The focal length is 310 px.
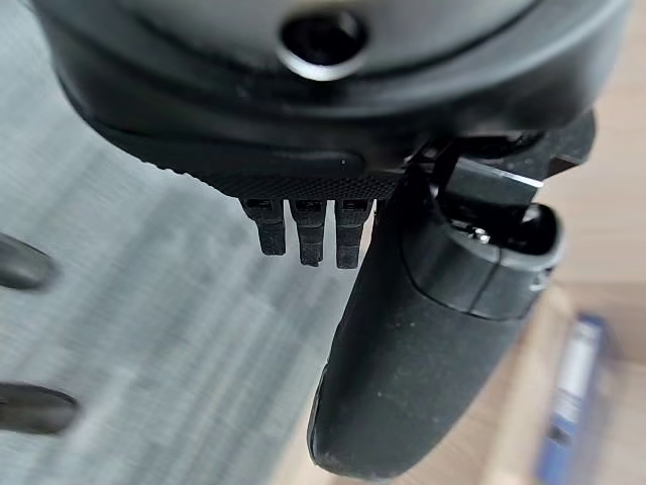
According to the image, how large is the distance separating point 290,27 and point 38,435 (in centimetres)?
65.0

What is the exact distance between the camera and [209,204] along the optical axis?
0.557 metres

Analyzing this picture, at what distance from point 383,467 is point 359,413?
1.9 cm

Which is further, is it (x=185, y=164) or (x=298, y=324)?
(x=298, y=324)

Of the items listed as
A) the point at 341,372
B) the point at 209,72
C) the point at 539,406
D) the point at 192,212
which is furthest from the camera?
the point at 192,212

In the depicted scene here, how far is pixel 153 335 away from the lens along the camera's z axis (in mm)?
515

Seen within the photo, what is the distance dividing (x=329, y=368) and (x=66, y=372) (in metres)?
0.572

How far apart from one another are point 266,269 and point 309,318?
15.2cm

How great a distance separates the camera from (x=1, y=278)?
406 mm

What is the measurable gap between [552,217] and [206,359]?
2.007 feet

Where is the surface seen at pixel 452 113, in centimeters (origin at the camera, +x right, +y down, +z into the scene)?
(1.8, -2.2, 4.8)

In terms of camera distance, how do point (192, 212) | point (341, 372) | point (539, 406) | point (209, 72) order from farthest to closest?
1. point (192, 212)
2. point (539, 406)
3. point (341, 372)
4. point (209, 72)

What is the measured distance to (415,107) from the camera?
0.156 ft

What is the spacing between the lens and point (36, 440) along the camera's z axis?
0.433 m

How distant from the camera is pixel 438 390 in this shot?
0.061m

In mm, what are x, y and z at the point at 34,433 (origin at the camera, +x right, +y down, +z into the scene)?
(-436, 258, 431)

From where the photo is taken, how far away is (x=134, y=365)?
0.502 meters

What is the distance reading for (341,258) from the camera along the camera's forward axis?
17.6 cm

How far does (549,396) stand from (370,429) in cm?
45.2

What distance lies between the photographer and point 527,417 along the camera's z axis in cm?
38.2

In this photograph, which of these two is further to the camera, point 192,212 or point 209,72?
point 192,212

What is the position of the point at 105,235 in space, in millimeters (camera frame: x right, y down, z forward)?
(-358, -28, 472)
